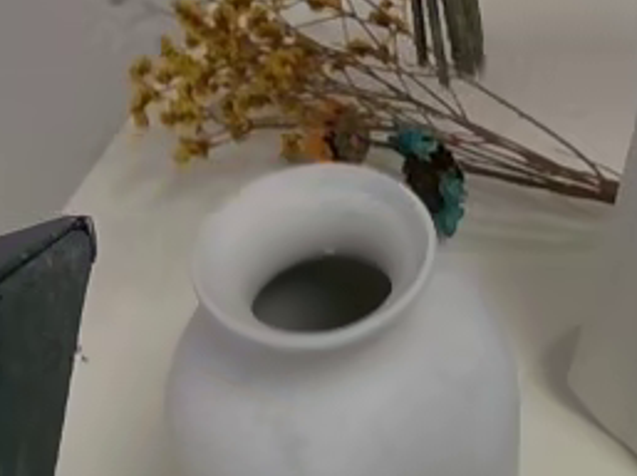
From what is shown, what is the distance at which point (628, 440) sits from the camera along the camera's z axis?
27.6 cm

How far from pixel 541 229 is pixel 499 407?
0.533 ft

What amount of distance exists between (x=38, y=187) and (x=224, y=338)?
0.846 ft

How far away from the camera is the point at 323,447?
17.2 cm

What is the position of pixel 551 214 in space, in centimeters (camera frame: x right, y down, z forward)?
(8.5, -0.9, 35.1)

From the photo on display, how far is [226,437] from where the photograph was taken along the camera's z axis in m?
0.180

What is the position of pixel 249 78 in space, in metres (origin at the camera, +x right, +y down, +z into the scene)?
(-0.027, -0.063, 0.381)

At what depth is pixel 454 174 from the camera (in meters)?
0.349

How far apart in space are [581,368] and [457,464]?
0.360ft

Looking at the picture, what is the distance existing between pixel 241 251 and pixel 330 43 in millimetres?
267

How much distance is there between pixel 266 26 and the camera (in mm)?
388

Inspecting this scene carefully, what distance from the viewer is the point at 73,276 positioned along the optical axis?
0.329ft

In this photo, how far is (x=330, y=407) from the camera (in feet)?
0.565

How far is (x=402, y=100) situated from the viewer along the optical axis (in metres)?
0.396

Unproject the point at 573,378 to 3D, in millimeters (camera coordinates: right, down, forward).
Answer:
(76, 41, 290)

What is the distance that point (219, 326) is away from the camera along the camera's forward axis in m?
0.172
